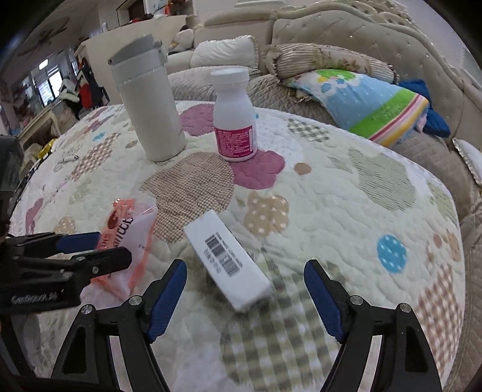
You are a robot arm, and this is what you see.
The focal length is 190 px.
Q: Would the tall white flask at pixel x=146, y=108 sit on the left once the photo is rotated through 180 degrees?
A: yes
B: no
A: B
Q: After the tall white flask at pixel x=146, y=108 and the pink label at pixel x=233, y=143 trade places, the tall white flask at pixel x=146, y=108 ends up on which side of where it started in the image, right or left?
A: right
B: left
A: A
